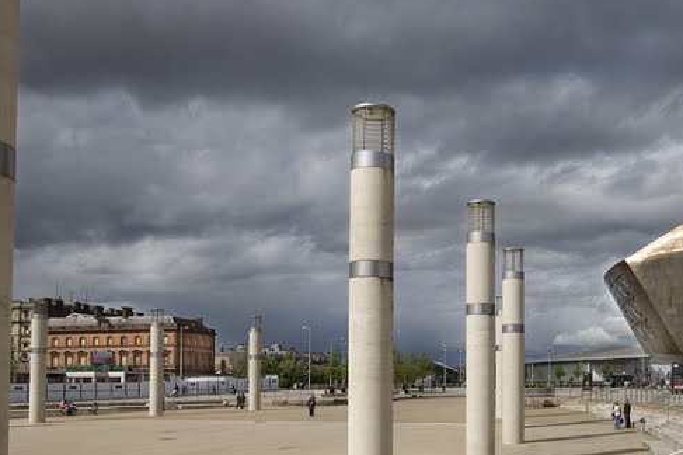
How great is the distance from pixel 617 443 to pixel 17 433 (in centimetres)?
2693

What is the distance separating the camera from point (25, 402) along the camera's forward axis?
79.1 metres

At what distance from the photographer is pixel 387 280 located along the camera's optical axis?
1503 cm

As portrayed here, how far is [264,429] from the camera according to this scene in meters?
43.3

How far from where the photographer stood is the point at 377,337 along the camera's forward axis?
14785 mm

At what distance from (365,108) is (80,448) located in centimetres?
2237

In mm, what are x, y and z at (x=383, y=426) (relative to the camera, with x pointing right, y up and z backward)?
(710, -3237, -14857)

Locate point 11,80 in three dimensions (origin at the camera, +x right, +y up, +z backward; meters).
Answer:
(-2.74, 1.23, -8.27)

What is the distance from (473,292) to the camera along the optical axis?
24.6 meters

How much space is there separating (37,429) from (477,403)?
30.4 m

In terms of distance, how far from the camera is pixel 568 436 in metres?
34.4

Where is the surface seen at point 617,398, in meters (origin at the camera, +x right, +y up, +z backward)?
(19.10, -11.83, -60.93)

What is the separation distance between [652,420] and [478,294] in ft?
69.1

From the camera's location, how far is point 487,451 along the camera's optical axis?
74.3ft

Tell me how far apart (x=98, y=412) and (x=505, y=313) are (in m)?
44.6

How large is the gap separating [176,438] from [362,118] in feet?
84.9

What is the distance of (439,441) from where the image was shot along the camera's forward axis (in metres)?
32.4

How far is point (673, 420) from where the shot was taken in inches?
1536
